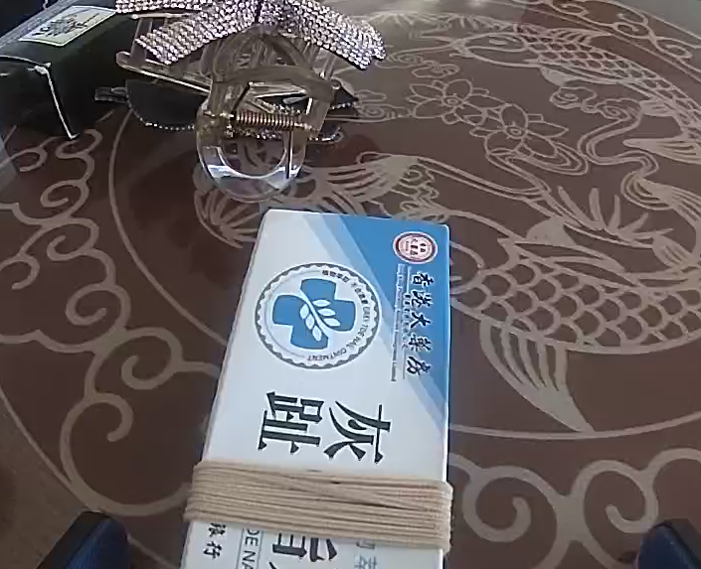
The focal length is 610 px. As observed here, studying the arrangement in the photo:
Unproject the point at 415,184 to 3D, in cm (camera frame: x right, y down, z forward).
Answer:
(1.9, -3.0, 18.2)

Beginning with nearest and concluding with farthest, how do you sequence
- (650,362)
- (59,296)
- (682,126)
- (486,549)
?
1. (486,549)
2. (650,362)
3. (59,296)
4. (682,126)

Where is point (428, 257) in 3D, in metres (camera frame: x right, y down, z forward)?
(0.016, -0.006, 0.124)

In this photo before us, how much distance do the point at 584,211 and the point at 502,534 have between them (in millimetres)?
103

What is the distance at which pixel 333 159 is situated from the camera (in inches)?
7.53

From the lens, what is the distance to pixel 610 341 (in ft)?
0.464

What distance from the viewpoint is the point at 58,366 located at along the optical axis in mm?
141

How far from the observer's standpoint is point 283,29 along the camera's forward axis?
0.547 ft

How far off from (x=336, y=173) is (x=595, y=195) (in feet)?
0.263

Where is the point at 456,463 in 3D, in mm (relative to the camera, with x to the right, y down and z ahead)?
(22, 37, 122)

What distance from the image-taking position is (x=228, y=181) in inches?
7.05

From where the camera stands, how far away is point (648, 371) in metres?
0.135

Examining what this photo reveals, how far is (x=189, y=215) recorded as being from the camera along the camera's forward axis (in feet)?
0.576

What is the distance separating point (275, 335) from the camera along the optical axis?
0.112 meters

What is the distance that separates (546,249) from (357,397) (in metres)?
0.084

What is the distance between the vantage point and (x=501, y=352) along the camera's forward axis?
14.0 centimetres

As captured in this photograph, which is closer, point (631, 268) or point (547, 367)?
point (547, 367)

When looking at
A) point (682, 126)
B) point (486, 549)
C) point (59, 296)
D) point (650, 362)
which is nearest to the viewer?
point (486, 549)

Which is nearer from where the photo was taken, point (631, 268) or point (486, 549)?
point (486, 549)

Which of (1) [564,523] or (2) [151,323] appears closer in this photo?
(1) [564,523]

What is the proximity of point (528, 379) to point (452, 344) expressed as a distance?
0.065 ft

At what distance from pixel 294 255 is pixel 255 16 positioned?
0.272 feet

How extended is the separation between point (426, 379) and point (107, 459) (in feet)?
0.239
